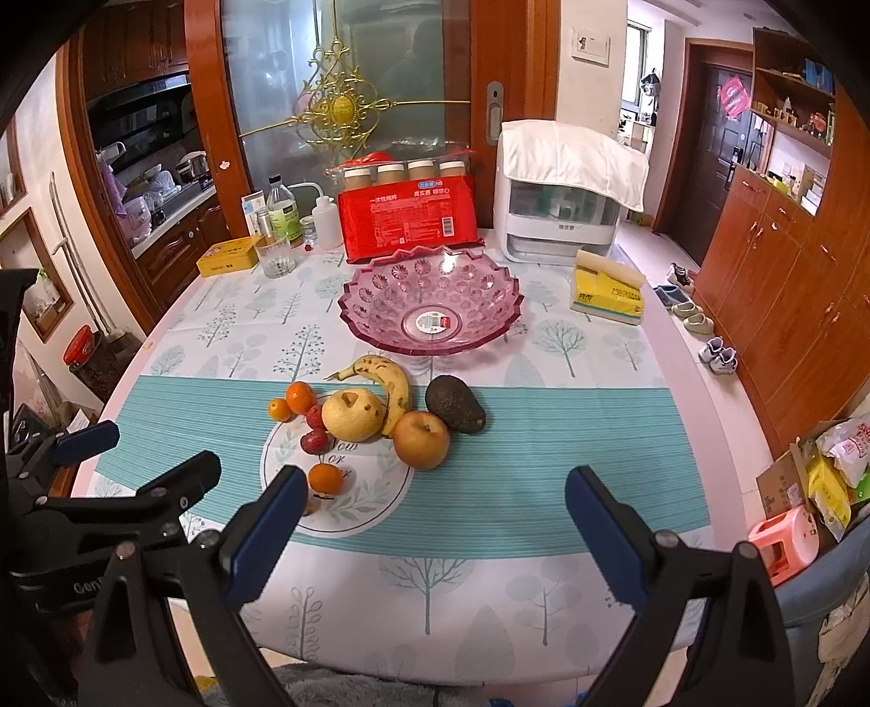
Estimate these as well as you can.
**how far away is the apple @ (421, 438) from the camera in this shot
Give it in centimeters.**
34.5 centimeters.

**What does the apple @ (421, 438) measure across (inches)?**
2.4 inches.

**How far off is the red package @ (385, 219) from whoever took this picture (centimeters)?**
61.6 centimeters.

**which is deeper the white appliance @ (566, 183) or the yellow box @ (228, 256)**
The yellow box.

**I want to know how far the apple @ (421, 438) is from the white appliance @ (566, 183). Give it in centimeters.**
49.0 centimeters.

